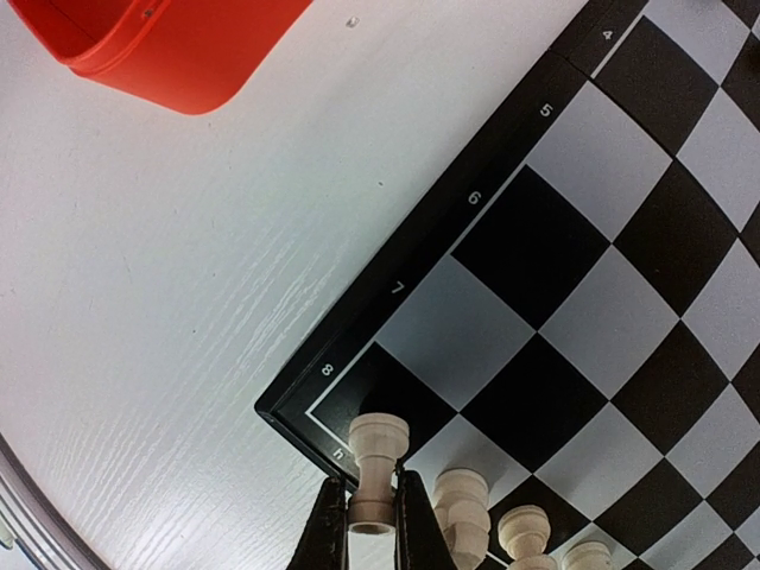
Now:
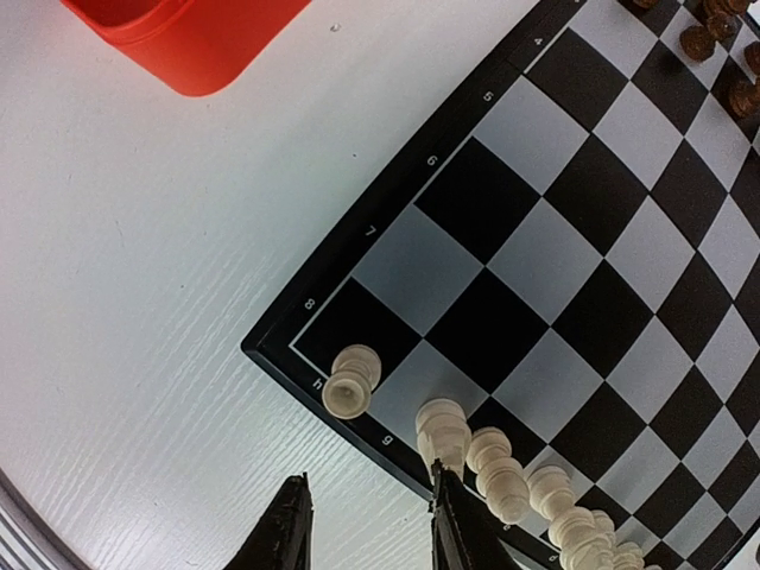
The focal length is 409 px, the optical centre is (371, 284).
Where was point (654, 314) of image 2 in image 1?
[730, 382]
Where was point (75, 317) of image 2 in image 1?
[92, 353]
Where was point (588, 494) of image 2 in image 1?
[629, 566]
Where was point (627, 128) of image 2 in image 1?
[717, 152]
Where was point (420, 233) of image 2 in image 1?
[459, 291]
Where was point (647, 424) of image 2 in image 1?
[704, 499]
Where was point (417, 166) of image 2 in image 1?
[455, 206]
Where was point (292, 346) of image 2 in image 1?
[309, 413]
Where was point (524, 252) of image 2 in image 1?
[585, 314]
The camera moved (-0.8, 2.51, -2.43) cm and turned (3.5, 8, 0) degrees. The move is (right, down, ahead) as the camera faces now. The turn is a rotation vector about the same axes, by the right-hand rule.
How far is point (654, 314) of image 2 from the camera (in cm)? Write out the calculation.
Match in image 1: (730, 382)
Lens distortion: too large to triangulate
Depth ≈ 12.7 cm
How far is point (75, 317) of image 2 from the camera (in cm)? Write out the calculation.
Match in image 1: (92, 353)
Lens distortion: too large to triangulate
Depth ≈ 16.1 cm
